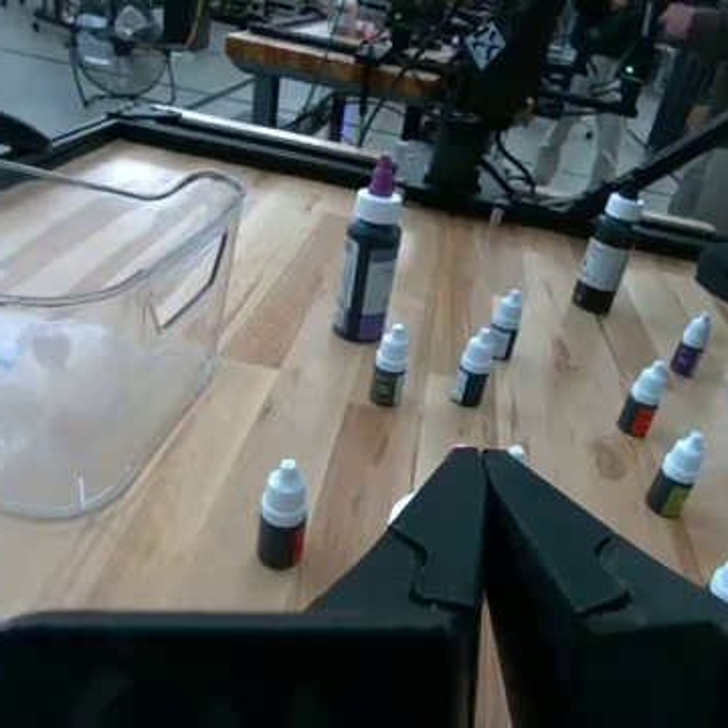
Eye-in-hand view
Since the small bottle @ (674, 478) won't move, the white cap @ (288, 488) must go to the right in the image to meet it.
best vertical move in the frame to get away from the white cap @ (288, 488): up
